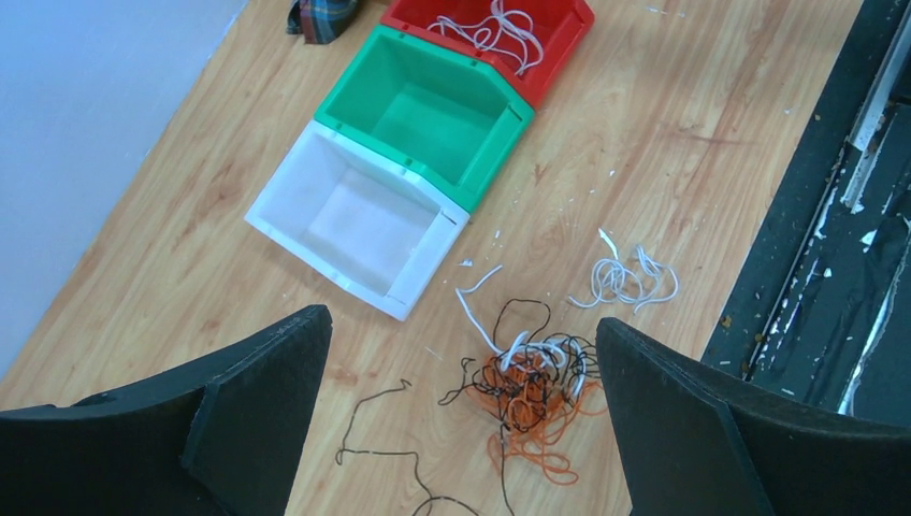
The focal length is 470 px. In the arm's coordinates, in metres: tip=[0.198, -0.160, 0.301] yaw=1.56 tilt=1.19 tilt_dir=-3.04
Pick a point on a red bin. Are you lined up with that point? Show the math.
Red bin: at (558, 42)
Where the gripper would land if lowered straight down: (549, 375)
Gap right in the picture ≈ 0.023 m
Gap up in the picture ≈ 0.318 m
Picture right, in the arm's axes = (cos(yaw), sin(yaw)) = (cos(1.56), sin(1.56)) = (0.011, 1.000)
Picture up, in the arm's axes = (-sin(yaw), cos(yaw)) = (-1.000, 0.011)
Move = gap right × picture right + gap up × picture up = 0.023 × (0.011, 1.000) + 0.318 × (-1.000, 0.011) = (-0.318, 0.026) m
Goal = tip + move = (0.198, -0.160) + (-0.318, 0.026) = (-0.120, -0.134) m
Length of the move = √((-0.318)² + 0.026²) = 0.319 m
Lined up (within 0.02 m)? 0.319 ≥ 0.02, so no
